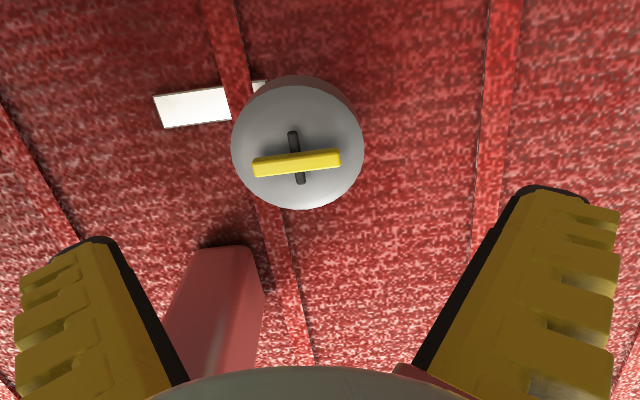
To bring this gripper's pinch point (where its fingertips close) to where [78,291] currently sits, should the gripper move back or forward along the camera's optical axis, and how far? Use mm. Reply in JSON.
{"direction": "back", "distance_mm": 29}

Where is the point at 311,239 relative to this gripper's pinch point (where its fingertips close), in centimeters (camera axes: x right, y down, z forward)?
(-0.6, 1.9, 22.1)

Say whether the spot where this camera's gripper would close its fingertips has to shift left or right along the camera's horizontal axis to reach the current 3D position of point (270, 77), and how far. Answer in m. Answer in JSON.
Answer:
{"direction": "left", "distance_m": 0.033}

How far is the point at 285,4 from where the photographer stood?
24.3cm

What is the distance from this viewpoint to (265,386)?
42mm

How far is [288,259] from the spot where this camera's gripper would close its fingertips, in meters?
0.23

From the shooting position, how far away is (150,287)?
36.7 cm

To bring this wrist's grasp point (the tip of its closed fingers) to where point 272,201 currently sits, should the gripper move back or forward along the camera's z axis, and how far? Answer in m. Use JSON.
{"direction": "forward", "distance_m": 0.124}

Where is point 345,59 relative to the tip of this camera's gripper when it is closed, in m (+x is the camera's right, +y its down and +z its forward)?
(0.019, -0.113, 0.143)

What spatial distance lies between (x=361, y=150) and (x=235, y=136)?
7.4 centimetres

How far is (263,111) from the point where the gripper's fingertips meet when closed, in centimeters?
11.6

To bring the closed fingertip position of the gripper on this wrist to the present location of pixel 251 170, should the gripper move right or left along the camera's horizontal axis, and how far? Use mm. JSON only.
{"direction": "left", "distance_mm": 39}

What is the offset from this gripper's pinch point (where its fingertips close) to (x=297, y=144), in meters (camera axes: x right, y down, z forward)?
(-0.011, -0.047, 0.096)

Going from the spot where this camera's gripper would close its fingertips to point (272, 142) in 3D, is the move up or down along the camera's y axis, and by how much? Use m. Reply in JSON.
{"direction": "up", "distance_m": 0.049}

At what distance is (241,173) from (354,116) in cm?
7.6

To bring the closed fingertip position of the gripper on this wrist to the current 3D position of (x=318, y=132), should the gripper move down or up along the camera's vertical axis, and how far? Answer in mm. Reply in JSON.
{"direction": "up", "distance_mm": 54}

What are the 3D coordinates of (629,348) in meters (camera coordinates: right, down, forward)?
(0.335, 0.161, 0.409)

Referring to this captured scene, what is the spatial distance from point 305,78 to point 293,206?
0.259 feet

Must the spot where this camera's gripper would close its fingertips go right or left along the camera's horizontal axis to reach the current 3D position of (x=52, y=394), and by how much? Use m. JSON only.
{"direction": "left", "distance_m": 0.044}

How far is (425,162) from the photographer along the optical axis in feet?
0.98
